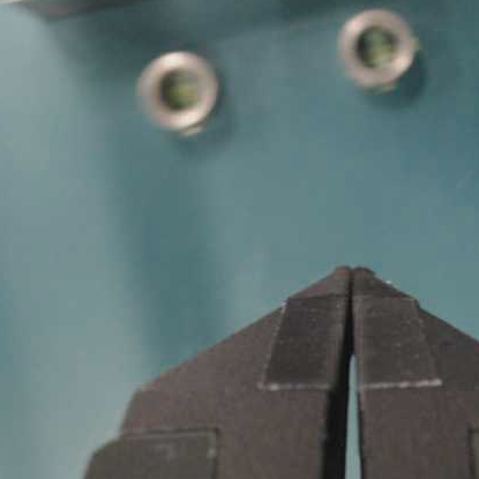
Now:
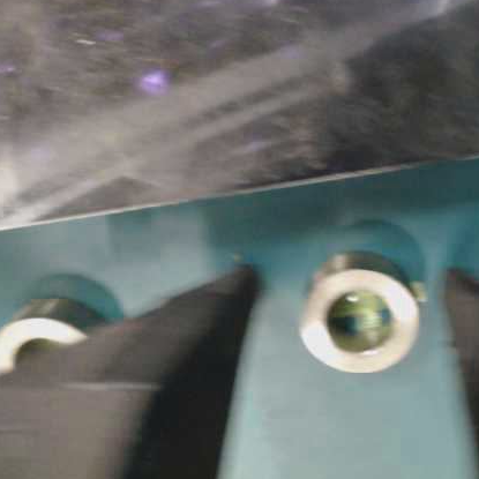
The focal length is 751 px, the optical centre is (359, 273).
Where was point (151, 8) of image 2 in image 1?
out of view
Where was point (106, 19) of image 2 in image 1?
out of view
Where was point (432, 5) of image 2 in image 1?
out of view
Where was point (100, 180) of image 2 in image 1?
out of view
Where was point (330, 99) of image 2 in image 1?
out of view
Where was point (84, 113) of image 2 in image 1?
out of view
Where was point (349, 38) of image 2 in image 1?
out of view
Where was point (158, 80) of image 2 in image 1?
out of view
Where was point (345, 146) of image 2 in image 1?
out of view
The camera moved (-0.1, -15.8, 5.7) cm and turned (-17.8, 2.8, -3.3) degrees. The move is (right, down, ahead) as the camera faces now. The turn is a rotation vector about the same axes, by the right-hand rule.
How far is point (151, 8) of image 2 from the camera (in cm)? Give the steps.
Same point in image 1: out of view, so can't triangulate
Depth by eye ≈ 12.2 cm
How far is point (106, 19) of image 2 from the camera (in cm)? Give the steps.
Same point in image 1: out of view, so can't triangulate
Depth by eye ≈ 12.2 cm
